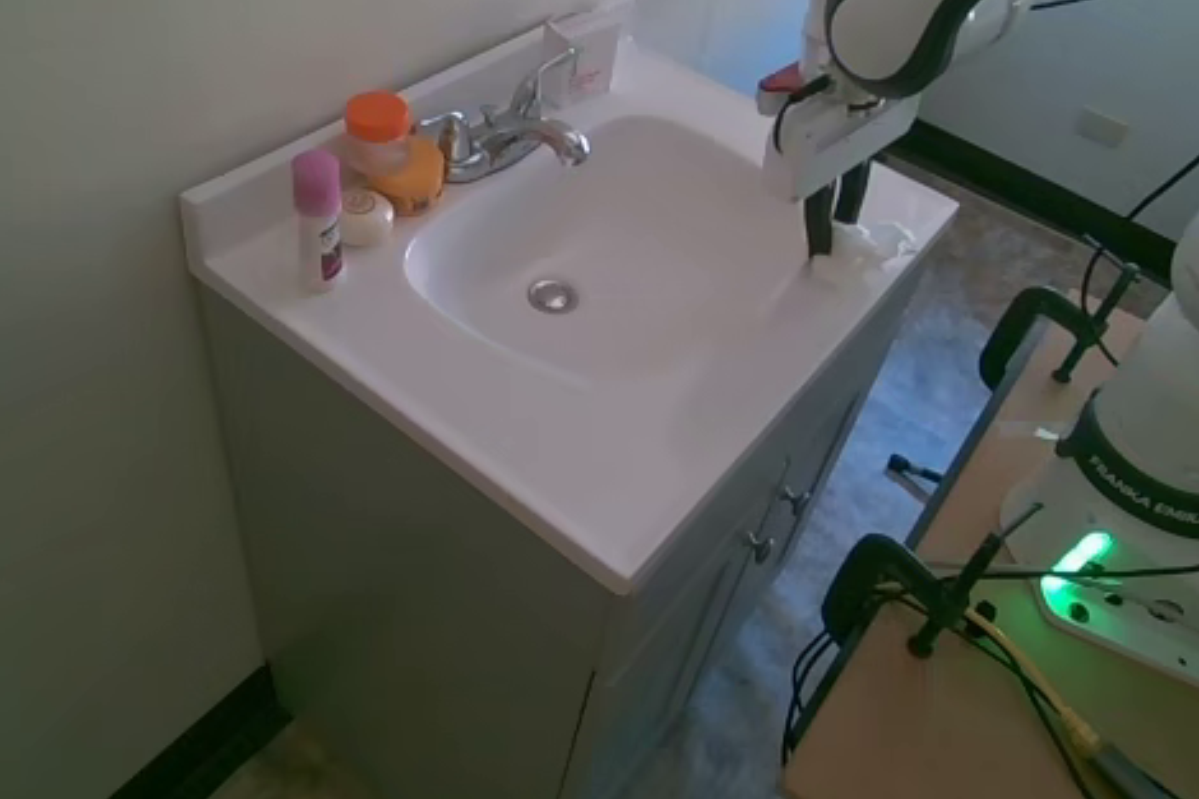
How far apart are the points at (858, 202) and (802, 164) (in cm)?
14.2
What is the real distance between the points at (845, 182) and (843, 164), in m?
0.066
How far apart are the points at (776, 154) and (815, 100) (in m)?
0.055
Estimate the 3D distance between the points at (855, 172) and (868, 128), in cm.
5.3
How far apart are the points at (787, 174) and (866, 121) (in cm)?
10.7
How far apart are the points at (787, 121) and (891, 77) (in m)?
0.133
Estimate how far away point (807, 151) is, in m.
0.842
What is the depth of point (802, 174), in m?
0.851
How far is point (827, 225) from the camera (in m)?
0.935
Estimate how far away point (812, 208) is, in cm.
92.9
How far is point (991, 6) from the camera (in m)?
0.714
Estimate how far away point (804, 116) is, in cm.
83.3
